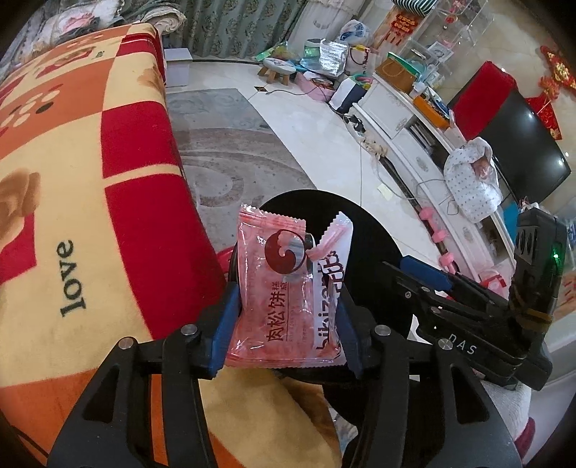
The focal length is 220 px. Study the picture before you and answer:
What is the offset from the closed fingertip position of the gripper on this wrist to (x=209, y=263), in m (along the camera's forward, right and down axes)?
(0.022, -0.054, -0.015)

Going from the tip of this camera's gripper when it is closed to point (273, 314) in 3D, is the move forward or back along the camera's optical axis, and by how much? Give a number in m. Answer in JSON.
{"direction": "back", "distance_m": 0.020}

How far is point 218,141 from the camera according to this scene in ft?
2.903

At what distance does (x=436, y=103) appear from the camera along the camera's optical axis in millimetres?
984

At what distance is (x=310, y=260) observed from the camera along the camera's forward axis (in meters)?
0.123

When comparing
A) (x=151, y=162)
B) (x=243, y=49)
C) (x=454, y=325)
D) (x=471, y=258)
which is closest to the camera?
(x=454, y=325)

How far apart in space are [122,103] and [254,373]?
31.8cm

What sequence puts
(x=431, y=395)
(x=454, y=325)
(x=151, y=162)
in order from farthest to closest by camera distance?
(x=151, y=162) → (x=454, y=325) → (x=431, y=395)

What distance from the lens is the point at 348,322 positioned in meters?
0.087

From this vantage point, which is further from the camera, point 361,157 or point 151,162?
point 361,157

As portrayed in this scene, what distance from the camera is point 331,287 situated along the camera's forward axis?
4.60 inches

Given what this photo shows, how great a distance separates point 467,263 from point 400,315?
1304 mm

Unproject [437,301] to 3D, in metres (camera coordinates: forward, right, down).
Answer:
(0.116, 0.100, 0.043)

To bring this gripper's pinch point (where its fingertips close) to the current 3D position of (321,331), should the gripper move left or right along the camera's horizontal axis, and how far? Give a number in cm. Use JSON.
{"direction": "right", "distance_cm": 1.9}

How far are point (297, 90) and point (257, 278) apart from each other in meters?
1.802

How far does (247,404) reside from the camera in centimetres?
10.8

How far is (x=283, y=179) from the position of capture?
0.912 m

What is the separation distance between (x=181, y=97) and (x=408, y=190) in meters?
1.509

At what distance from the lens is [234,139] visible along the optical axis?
3.038ft

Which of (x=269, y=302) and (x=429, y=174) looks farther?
(x=429, y=174)

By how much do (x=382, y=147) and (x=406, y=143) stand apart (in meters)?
0.185

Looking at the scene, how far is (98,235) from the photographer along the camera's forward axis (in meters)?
0.118

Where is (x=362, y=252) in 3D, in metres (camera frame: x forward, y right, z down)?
(0.271, 0.098, 0.022)

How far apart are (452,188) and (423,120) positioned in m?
0.449

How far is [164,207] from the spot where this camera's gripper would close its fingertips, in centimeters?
11.0

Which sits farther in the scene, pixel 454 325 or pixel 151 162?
pixel 151 162

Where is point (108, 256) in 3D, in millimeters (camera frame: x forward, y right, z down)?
(116, -121, 14)
